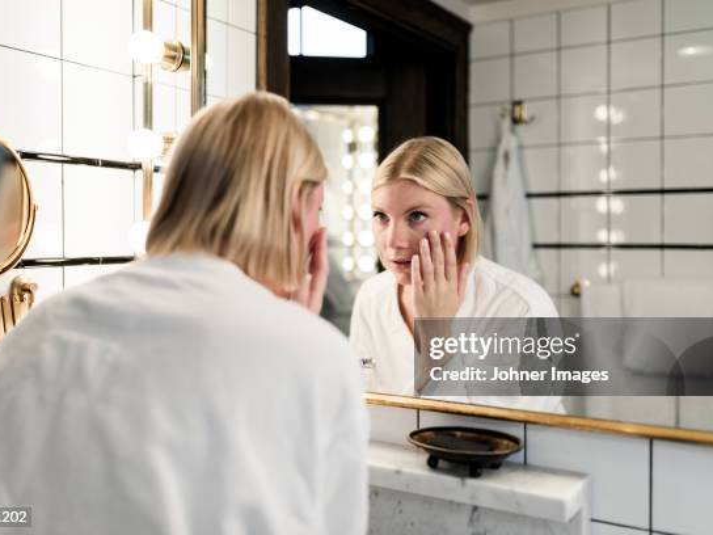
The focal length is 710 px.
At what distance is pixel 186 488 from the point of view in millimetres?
661

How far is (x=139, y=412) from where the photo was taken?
66 cm

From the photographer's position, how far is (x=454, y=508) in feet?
3.83

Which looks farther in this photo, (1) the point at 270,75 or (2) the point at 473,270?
(1) the point at 270,75

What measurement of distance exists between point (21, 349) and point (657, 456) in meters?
0.89

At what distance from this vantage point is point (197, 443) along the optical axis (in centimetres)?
66

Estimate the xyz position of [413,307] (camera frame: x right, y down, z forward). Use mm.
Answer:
(98, 69, 1230)

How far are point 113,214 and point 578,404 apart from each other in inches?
36.8

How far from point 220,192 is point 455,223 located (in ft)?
1.61

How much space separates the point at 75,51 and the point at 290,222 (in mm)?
742

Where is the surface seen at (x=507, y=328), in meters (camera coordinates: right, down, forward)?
(0.25, 0.10, 1.20)

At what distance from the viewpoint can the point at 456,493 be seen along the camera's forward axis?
1119 millimetres

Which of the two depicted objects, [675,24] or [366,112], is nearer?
[675,24]

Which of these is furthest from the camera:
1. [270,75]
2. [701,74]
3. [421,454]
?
[270,75]

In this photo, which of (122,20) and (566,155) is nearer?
(566,155)

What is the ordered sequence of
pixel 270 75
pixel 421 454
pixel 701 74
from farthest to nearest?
pixel 270 75 > pixel 421 454 > pixel 701 74

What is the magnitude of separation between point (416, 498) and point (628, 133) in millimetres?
678

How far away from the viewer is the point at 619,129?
3.61 feet

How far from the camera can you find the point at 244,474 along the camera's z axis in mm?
656

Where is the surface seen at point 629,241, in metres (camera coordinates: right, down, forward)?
(0.41, -0.04, 1.08)

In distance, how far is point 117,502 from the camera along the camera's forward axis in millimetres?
653

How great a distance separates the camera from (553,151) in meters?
1.14

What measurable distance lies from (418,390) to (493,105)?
0.51m
